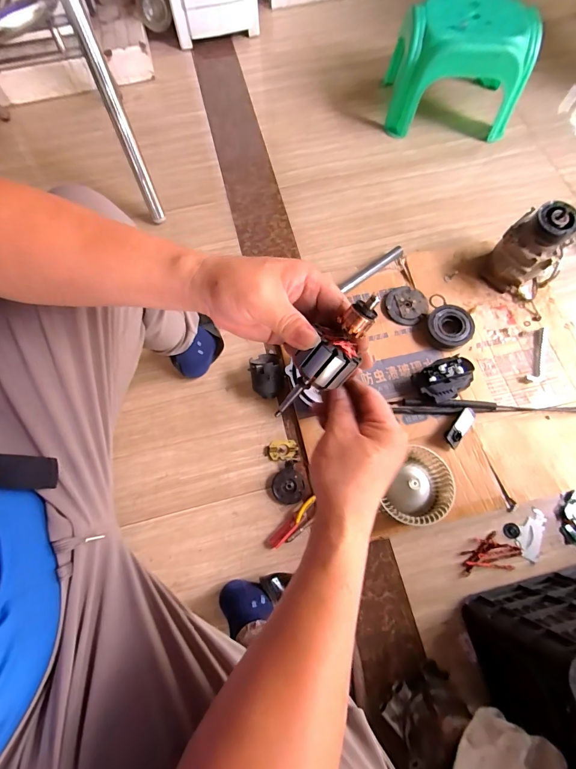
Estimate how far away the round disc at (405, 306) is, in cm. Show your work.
Edges: (382, 305), (428, 305)
Physical size ≈ 11.6 cm
Size in pixels = 428 − 382 = 46 px
Focal length ≈ 340 px
Distance = focal length × physical size ÷ size in pixels = 340 × 11.6 ÷ 46 = 85.7 cm
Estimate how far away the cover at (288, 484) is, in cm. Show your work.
Edges: (288, 461), (288, 505)
Physical size ≈ 9.3 cm
Size in pixels = 505 − 461 = 44 px
Distance = focal length × physical size ÷ size in pixels = 340 × 9.3 ÷ 44 = 71.9 cm
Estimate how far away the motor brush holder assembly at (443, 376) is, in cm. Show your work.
Edges: (418, 394), (472, 363)
Physical size ≈ 13.7 cm
Size in pixels = √((472 − 418)² + (394 − 363)²) = 62 px
Distance = focal length × physical size ÷ size in pixels = 340 × 13.7 ÷ 62 = 75.1 cm
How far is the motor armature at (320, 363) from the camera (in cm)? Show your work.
Edges: (376, 295), (275, 416)
Physical size ≈ 12.7 cm
Size in pixels = √((376 − 275)² + (416 − 295)²) = 158 px
Distance = focal length × physical size ÷ size in pixels = 340 × 12.7 ÷ 158 = 27.3 cm
